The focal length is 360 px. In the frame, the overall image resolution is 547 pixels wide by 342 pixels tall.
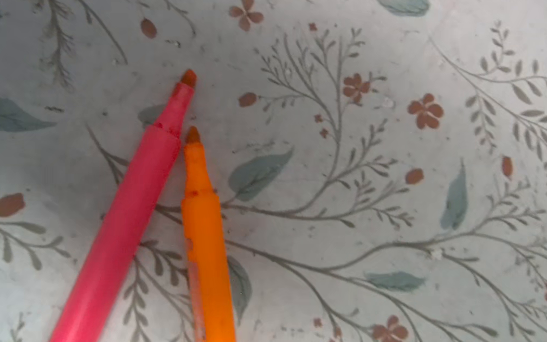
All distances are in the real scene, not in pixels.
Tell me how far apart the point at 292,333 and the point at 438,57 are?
13.6 cm

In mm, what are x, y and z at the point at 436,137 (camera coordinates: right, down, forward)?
(76, -15, 172)

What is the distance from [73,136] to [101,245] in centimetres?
4.3

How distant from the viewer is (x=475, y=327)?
17.1 cm

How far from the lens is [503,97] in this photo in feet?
0.591

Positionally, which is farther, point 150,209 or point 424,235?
point 424,235

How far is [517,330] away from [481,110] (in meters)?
0.099

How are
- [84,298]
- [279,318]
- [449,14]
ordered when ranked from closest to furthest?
[84,298]
[279,318]
[449,14]

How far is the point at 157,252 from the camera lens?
14.7 centimetres

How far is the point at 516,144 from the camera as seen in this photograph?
18.0 centimetres

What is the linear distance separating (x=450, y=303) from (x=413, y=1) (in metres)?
0.133

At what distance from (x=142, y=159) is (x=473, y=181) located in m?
0.149

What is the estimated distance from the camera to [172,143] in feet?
0.454

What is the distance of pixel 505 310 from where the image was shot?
0.174m

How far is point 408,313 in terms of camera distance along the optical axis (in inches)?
6.51

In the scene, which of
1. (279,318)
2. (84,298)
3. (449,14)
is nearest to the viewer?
(84,298)

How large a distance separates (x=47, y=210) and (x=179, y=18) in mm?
90

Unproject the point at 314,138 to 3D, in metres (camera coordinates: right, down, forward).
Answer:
(0.018, -0.013, 0.161)

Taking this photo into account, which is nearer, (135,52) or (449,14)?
(135,52)

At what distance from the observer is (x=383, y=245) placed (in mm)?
165

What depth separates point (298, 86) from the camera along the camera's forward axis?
0.161 metres

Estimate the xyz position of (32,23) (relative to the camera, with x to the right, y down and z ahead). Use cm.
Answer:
(-9.6, -5.5, 14.3)

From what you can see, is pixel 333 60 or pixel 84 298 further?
pixel 333 60
